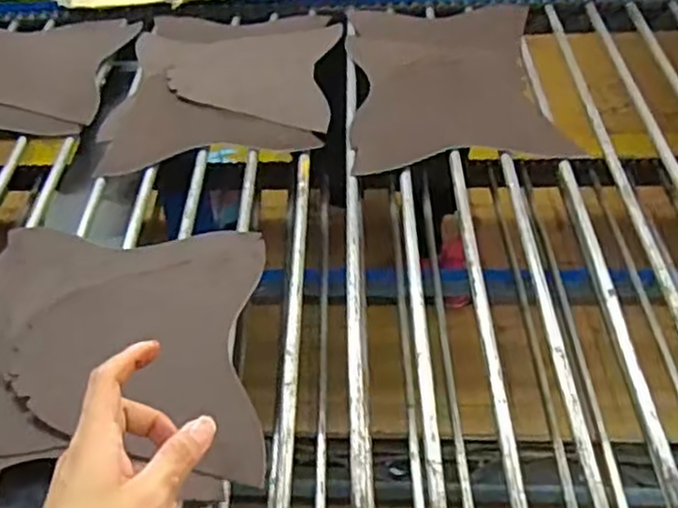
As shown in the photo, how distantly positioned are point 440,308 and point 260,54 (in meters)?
0.42

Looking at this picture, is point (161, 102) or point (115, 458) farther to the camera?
point (161, 102)

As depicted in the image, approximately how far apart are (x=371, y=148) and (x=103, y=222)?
12.64 inches

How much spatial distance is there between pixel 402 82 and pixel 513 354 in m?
0.39

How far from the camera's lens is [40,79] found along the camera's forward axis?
954 millimetres

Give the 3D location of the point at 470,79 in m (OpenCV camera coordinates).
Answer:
(0.166, -0.222, 0.949)

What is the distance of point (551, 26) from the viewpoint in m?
1.06

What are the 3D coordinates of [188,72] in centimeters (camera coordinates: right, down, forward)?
(-19.7, -23.7, 94.5)

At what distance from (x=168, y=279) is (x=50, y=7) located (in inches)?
25.08

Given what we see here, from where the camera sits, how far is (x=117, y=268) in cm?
68.1

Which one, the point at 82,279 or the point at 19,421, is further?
the point at 82,279

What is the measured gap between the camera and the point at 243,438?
0.56 meters

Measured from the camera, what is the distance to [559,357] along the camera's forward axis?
630mm

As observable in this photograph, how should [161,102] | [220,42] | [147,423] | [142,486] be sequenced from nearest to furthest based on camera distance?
[142,486] → [147,423] → [161,102] → [220,42]

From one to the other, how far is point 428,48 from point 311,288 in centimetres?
37.5

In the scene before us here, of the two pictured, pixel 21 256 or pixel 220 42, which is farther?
pixel 220 42

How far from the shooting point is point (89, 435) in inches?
14.01

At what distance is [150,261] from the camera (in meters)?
0.69

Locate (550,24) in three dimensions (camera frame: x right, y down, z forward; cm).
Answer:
(29.5, -32.3, 105.9)

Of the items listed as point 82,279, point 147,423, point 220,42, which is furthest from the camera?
point 220,42

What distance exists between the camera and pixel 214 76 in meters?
0.94

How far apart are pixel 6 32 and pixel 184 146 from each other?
421 mm

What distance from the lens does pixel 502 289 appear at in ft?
3.41
